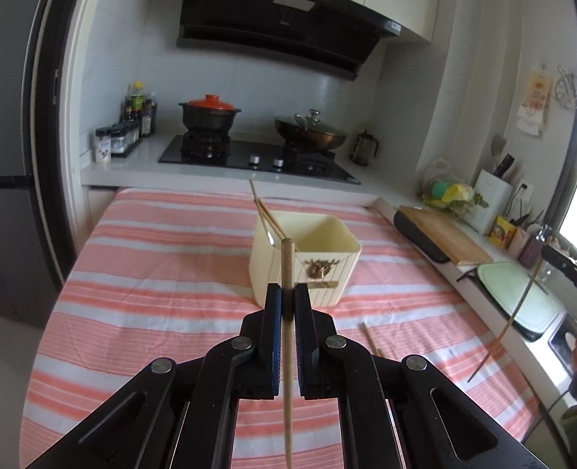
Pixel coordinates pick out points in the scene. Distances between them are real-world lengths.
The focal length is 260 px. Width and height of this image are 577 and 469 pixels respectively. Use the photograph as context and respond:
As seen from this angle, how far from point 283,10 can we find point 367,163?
2.936 ft

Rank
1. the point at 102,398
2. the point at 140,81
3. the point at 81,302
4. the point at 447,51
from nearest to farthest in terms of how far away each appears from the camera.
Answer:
the point at 102,398, the point at 81,302, the point at 447,51, the point at 140,81

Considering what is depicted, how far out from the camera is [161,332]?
33.0 centimetres

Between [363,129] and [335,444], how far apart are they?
1466mm

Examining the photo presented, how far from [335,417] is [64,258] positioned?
0.917 m

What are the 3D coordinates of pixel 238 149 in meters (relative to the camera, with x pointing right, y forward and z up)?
(-0.212, 1.045, 0.359)

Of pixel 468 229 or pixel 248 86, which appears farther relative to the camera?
pixel 248 86

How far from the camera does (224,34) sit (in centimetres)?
84.7

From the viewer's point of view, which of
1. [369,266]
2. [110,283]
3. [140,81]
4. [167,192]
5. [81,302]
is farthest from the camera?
[140,81]

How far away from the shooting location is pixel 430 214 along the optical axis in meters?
0.831

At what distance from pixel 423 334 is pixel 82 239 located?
0.980 metres

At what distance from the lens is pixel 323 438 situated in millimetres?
248

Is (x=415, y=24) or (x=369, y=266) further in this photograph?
(x=415, y=24)

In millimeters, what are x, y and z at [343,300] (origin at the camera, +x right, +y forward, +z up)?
(107, 483, -128)

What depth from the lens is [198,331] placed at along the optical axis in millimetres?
353

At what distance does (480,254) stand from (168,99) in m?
1.416

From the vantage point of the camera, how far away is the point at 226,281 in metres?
0.456

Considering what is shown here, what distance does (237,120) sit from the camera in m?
1.183

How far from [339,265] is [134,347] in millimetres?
336

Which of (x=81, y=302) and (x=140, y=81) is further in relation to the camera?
(x=140, y=81)

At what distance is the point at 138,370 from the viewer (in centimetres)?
26.4

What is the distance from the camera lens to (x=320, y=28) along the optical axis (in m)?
0.863

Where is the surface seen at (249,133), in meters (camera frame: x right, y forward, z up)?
(-0.195, 1.232, 0.510)
